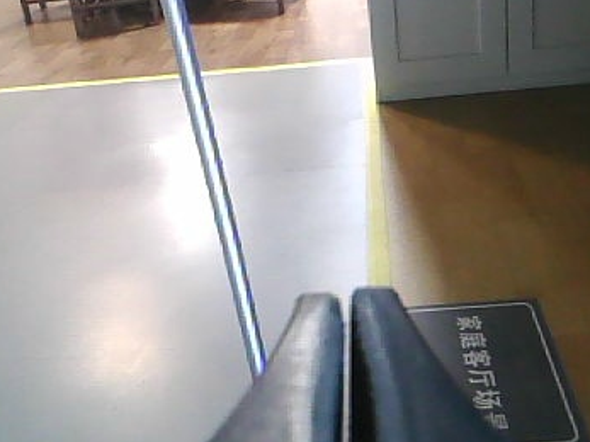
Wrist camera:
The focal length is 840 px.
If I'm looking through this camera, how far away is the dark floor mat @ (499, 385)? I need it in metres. 1.600
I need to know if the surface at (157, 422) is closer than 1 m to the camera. no
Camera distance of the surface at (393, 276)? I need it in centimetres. 197.6
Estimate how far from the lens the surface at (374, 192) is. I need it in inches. 93.0
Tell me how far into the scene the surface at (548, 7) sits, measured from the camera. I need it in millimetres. 2714
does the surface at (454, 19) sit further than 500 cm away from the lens no
